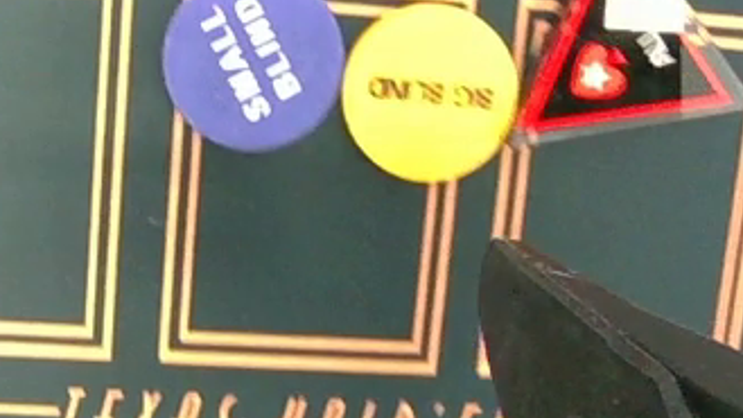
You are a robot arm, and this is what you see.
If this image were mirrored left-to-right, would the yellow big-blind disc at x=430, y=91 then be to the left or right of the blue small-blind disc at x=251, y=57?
left
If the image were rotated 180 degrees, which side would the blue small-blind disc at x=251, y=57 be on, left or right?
right
